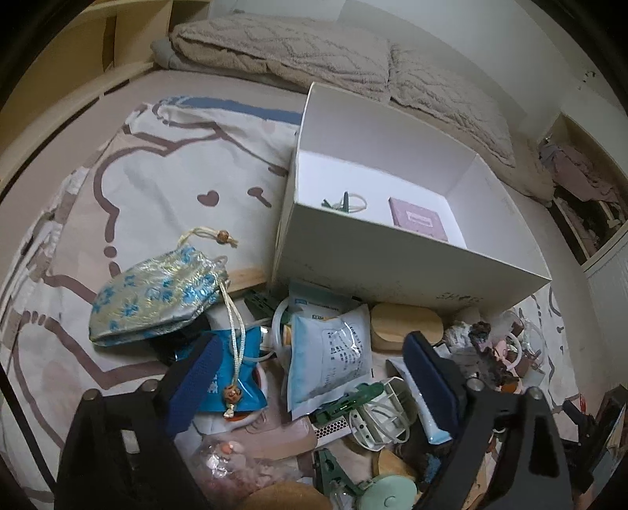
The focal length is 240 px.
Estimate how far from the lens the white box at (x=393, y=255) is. around 0.149 m
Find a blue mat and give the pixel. not found
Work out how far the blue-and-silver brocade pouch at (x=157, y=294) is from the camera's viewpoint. around 0.133 m
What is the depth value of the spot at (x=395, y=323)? around 0.204 m
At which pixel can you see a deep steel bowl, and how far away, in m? no deep steel bowl in view
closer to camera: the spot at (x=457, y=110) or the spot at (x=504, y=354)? the spot at (x=504, y=354)
